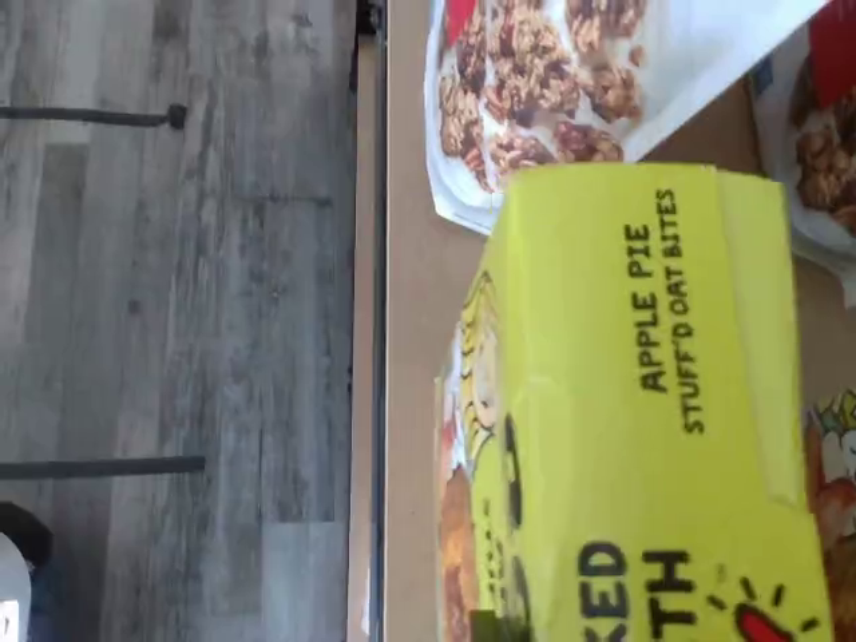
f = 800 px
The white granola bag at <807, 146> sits 11.3 inches from the camera.
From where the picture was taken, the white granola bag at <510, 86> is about 9.0 inches away.
